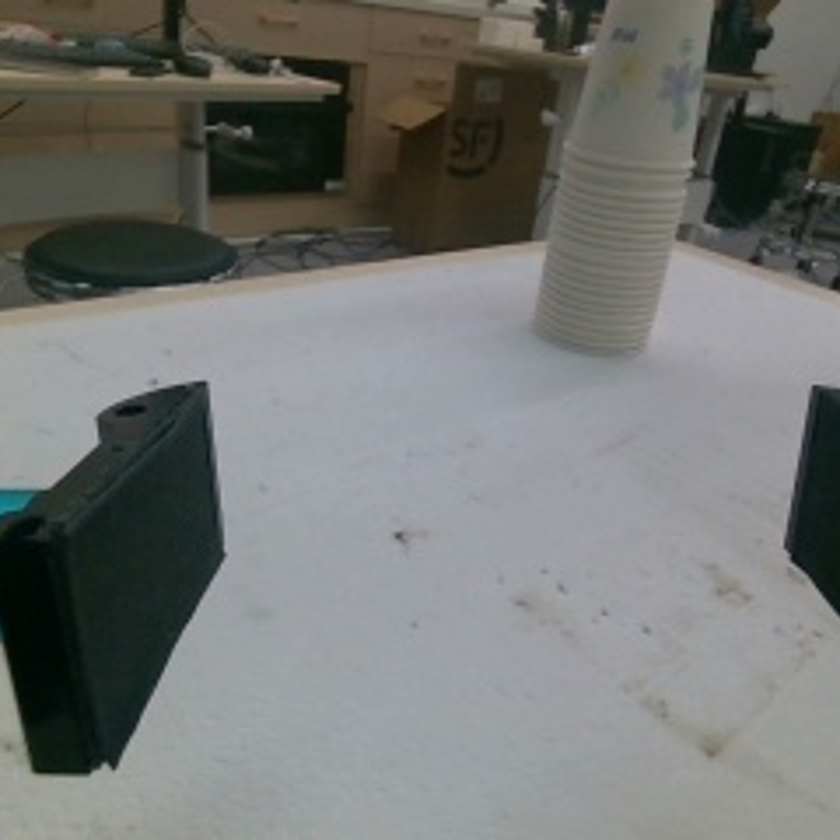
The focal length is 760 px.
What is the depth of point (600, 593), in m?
0.256
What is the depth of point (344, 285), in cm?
50.4
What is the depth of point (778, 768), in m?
0.201
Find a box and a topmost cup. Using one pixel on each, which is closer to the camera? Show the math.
Box: pixel (470, 155), depth ≈ 270.3 cm
Topmost cup: pixel (635, 120), depth ≈ 39.2 cm
Depths: 39.2 < 270.3
Closer: topmost cup
